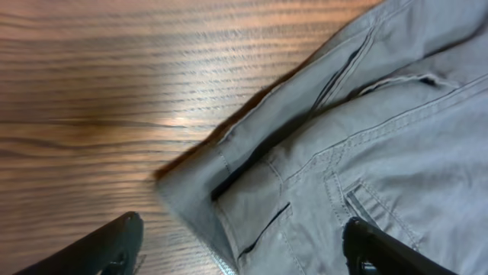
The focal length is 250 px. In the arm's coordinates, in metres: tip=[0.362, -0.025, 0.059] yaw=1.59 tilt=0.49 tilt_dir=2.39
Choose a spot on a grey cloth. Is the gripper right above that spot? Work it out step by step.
Grey cloth: at (360, 143)
Where the gripper would land: (208, 181)
Error right in the picture ≈ 0.098 m
Error up in the picture ≈ 0.022 m
Picture right, in the arm's axes = (cos(yaw), sin(yaw)) = (cos(1.59), sin(1.59)) = (-0.019, 1.000)
Picture up, in the arm's axes = (-sin(yaw), cos(yaw)) = (-1.000, -0.019)
Move = error right × picture right + error up × picture up = 0.098 × (-0.019, 1.000) + 0.022 × (-1.000, -0.019) = (-0.024, 0.098) m
Target = tip + move = (0.362, -0.025) + (-0.024, 0.098) = (0.338, 0.073) m
Distance to move = √((-0.024)² + 0.098²) = 0.101 m
Lined up (within 0.02 m)? 0.101 ≥ 0.02, so no
